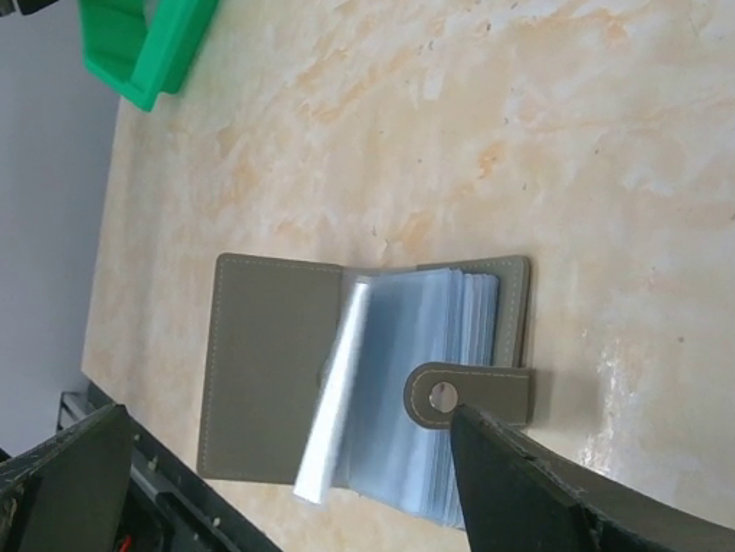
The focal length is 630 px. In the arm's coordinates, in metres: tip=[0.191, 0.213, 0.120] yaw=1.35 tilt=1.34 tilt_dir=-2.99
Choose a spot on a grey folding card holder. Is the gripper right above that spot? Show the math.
Grey folding card holder: pixel (278, 297)
Where the gripper would land: (568, 442)
Error right in the picture ≈ -0.109 m
Error up in the picture ≈ 0.072 m
Picture right, in the arm's axes = (cos(yaw), sin(yaw)) = (cos(1.35), sin(1.35)) = (0.219, 0.976)
Picture up, in the arm's axes = (-sin(yaw), cos(yaw)) = (-0.976, 0.219)
Move = error right * picture right + error up * picture up = -0.109 * (0.219, 0.976) + 0.072 * (-0.976, 0.219) = (-0.094, -0.091) m
New position = tip + move = (0.191, 0.213) + (-0.094, -0.091) = (0.097, 0.122) m
Distance to move = sqrt((-0.094)^2 + (-0.091)^2) = 0.131 m
Lined up (within 0.02 m)? 0.131 >= 0.02, so no
